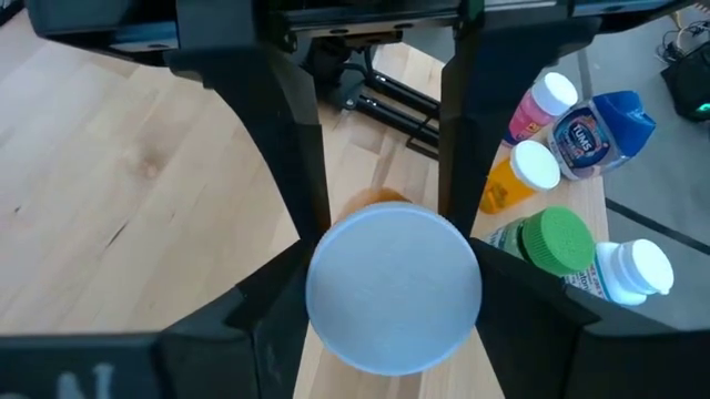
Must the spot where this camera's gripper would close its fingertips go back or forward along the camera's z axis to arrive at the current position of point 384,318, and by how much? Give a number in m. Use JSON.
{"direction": "back", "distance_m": 0.018}

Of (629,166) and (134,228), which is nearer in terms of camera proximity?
(134,228)

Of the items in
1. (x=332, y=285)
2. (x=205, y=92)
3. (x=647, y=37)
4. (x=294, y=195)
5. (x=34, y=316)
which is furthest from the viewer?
(x=647, y=37)

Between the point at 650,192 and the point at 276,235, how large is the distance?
2.170 m

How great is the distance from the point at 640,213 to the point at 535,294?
85.03 inches

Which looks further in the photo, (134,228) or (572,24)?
(134,228)

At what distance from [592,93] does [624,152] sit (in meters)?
2.136

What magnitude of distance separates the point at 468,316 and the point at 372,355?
0.087ft

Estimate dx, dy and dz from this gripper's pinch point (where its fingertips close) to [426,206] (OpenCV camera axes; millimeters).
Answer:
(97, -8, 392)

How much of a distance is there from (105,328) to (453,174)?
35.3 cm

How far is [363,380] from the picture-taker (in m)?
0.376

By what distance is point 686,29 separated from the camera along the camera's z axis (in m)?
2.567

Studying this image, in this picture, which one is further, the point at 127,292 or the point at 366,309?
the point at 127,292

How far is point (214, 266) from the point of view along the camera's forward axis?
0.376 metres

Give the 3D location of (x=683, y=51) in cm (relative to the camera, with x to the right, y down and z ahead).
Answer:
(231.6, -102.3, 246.0)

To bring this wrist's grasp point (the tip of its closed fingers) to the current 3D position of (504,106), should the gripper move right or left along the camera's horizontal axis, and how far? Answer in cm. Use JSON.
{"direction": "right", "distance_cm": 3.6}

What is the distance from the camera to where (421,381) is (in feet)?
0.825

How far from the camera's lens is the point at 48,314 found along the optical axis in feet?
1.029

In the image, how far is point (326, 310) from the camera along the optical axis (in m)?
0.091

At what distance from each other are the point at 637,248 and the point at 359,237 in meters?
0.276

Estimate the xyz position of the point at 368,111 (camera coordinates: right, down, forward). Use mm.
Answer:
(28, -129, 526)

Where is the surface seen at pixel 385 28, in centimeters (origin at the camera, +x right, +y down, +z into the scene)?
(1.2, -5.6, 11.7)

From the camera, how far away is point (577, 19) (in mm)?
97

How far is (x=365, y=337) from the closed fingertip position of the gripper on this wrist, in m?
0.025

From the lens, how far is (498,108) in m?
0.108

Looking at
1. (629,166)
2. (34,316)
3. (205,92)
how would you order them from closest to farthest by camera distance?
(34,316)
(205,92)
(629,166)

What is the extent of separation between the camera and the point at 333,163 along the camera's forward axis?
480mm
